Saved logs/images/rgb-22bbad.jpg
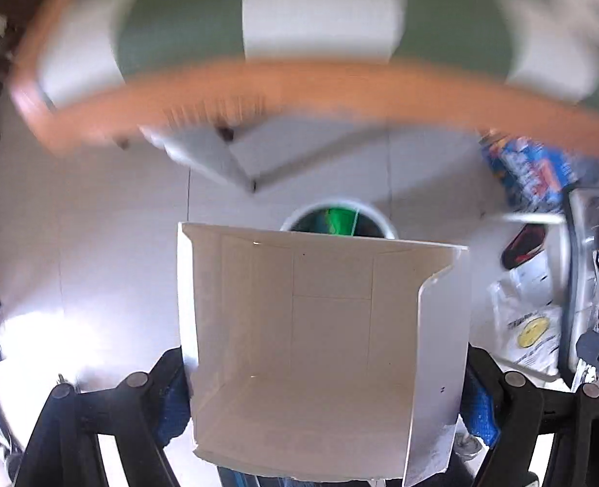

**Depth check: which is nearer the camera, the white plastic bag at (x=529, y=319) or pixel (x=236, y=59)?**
I'd say pixel (x=236, y=59).

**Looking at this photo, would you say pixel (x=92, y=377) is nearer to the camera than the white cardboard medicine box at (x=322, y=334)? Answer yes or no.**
No

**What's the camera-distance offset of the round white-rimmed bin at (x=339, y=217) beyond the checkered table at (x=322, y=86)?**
Depth difference is 41.6cm.

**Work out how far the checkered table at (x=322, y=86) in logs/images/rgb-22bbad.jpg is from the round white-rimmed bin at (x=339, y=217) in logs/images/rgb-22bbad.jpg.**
42.2cm or so.

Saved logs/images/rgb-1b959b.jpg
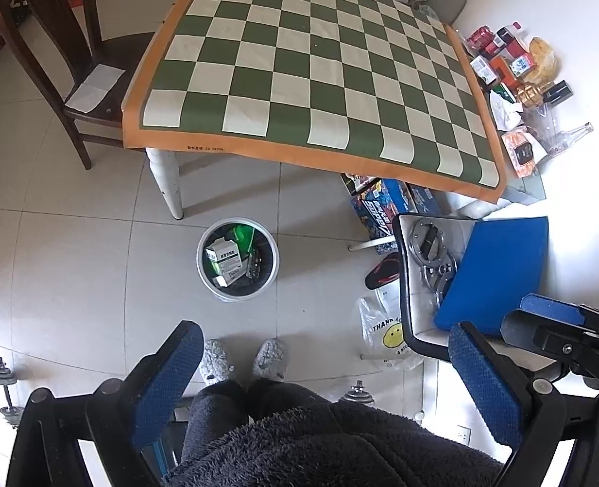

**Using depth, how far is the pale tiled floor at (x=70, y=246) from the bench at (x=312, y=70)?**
I get 108.0cm.

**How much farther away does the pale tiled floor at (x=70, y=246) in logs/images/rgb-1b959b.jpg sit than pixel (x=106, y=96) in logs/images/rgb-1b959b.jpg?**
by 23.8cm

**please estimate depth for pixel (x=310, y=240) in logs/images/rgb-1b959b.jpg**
Looks like 122.3cm.

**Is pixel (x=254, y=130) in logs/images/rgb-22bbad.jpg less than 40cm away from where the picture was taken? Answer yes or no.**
No

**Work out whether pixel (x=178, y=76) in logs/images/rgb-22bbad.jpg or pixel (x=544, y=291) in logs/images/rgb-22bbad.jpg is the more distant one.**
Pixel (x=544, y=291) in logs/images/rgb-22bbad.jpg lies farther out.

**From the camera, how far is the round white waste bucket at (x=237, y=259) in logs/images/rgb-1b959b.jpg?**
Estimated at 84.0cm.

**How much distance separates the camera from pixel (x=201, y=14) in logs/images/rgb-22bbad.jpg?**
10.4cm or so.

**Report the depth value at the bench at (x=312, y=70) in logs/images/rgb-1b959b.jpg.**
About 51.7cm.

